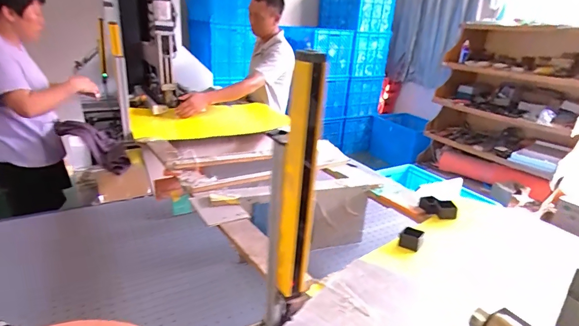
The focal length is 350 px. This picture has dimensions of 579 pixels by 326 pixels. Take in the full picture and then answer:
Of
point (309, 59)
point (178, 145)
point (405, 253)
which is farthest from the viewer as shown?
point (178, 145)

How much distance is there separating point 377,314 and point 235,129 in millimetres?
1707

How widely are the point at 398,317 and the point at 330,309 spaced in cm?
11.2

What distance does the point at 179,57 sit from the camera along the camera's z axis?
234.7cm

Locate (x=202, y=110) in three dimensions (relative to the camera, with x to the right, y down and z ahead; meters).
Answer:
(-0.515, -0.308, 2.075)

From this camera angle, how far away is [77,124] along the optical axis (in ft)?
5.67

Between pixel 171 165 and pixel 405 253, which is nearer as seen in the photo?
pixel 405 253

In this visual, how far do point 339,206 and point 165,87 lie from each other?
1876mm

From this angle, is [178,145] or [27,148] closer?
[178,145]

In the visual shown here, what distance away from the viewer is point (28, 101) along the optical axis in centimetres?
179.0

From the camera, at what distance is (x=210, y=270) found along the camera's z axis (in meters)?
1.07

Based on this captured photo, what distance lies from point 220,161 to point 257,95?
2.923 feet

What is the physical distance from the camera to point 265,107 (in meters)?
2.18

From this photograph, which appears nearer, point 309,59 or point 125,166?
point 309,59

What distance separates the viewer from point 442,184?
1.83m

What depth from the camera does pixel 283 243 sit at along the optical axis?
0.50 meters

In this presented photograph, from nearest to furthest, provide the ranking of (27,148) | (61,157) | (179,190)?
(179,190)
(27,148)
(61,157)

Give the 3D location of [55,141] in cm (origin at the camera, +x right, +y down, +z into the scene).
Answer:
(-128.8, -11.6, 192.8)

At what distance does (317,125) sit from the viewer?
43.4cm

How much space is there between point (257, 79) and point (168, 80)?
89.5 centimetres

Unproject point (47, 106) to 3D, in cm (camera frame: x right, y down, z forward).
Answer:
(-124.8, -28.9, 180.9)

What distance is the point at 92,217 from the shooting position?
1366 mm

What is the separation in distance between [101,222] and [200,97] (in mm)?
951
